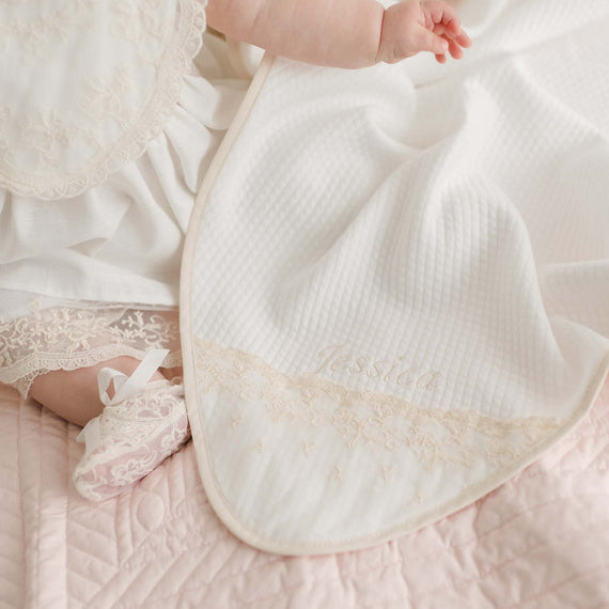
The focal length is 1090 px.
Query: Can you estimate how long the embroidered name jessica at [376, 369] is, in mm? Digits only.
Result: 82
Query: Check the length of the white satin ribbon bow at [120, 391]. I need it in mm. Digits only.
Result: 81
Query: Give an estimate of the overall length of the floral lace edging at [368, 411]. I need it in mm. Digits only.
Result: 218
